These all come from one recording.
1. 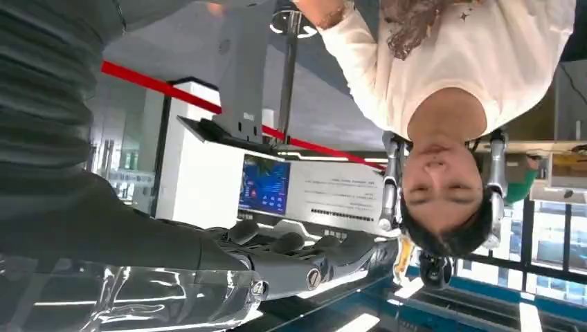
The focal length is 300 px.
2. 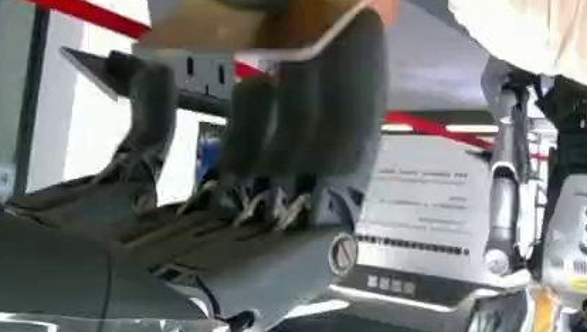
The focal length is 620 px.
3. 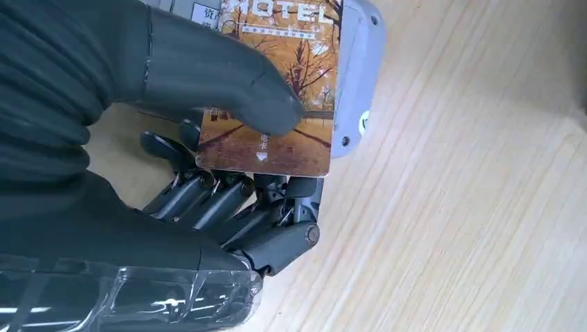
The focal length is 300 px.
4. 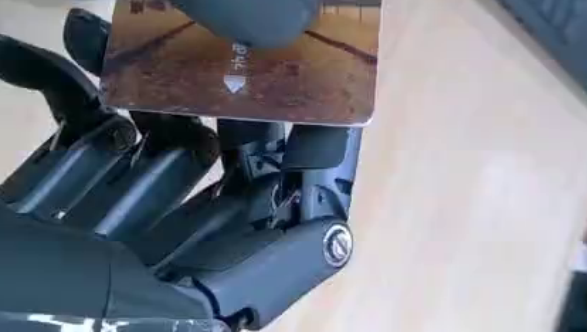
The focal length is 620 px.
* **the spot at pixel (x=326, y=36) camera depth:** 12 cm
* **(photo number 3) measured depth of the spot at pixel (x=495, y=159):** 22 cm
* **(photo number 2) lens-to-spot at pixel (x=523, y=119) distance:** 195 cm
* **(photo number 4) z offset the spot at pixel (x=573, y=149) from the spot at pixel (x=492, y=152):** 7 cm
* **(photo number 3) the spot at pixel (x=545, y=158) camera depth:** 24 cm
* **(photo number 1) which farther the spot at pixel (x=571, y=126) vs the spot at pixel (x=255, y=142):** the spot at pixel (x=571, y=126)
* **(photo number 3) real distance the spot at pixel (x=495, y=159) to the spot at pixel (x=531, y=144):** 4 cm
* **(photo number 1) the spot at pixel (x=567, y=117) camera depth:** 190 cm
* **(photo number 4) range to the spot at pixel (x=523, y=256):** 49 cm
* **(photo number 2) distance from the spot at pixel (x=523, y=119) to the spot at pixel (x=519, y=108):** 4 cm
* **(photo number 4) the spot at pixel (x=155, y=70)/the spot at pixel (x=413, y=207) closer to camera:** the spot at pixel (x=155, y=70)
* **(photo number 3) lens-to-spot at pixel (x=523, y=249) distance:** 24 cm
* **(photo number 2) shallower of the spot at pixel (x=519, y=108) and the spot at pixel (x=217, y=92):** the spot at pixel (x=217, y=92)
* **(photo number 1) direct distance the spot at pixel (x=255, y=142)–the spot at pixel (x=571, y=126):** 200 cm
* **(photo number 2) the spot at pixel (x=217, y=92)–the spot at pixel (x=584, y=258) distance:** 114 cm
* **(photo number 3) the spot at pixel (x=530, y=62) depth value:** 23 cm
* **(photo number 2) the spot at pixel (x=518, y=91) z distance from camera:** 195 cm
